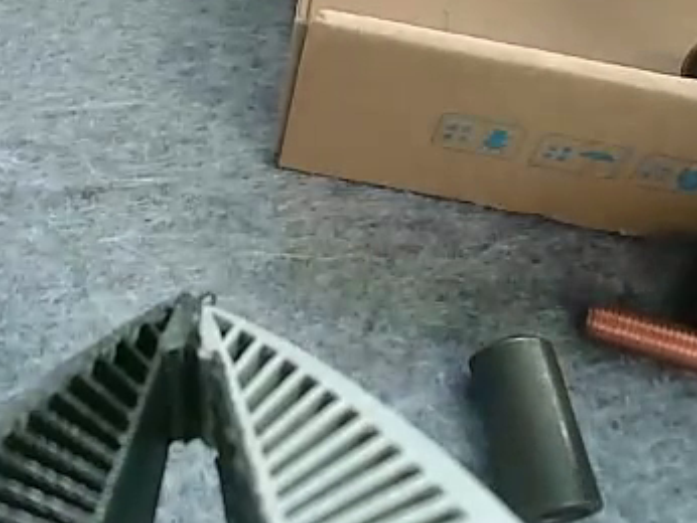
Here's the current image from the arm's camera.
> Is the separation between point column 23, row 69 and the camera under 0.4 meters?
yep
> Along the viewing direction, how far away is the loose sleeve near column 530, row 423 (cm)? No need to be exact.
The depth is 19 centimeters.
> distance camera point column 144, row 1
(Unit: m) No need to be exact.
Estimated at 0.24 meters.
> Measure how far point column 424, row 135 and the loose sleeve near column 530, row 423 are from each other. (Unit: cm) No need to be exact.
Somewhere around 6 centimeters.
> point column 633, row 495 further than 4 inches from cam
yep
